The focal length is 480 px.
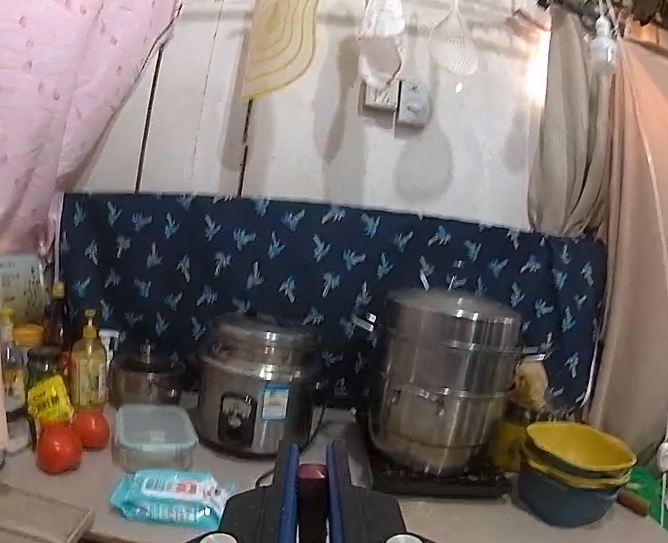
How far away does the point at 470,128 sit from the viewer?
127.5 centimetres

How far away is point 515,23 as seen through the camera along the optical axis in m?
1.268

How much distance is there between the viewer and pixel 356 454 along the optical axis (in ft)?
3.172

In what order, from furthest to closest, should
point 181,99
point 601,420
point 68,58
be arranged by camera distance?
1. point 181,99
2. point 601,420
3. point 68,58

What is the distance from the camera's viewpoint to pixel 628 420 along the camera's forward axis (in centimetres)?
104.9

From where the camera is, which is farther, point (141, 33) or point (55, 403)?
point (141, 33)

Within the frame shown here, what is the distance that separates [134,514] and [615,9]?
5.572 feet

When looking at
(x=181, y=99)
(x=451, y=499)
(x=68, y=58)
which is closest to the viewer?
(x=451, y=499)

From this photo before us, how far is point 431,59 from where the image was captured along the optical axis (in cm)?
125.5

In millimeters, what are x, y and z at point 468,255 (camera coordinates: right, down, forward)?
(336, -44, 1163)

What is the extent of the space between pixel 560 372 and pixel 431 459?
1.595 ft

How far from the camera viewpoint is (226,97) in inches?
48.03

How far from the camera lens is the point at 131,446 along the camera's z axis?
71.4 cm

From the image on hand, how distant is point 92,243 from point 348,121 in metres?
0.748

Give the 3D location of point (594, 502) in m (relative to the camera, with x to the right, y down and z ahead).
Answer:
(0.485, 0.403, 0.697)

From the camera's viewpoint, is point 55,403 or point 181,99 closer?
point 55,403

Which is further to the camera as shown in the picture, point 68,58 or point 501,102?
point 501,102

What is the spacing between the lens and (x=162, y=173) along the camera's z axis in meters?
1.216

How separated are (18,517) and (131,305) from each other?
0.720m

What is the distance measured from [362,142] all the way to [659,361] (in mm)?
989

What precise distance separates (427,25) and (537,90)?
38.0cm

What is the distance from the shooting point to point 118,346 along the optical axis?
1.138 metres

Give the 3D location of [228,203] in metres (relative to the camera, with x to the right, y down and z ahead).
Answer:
(-0.252, -0.168, 1.125)
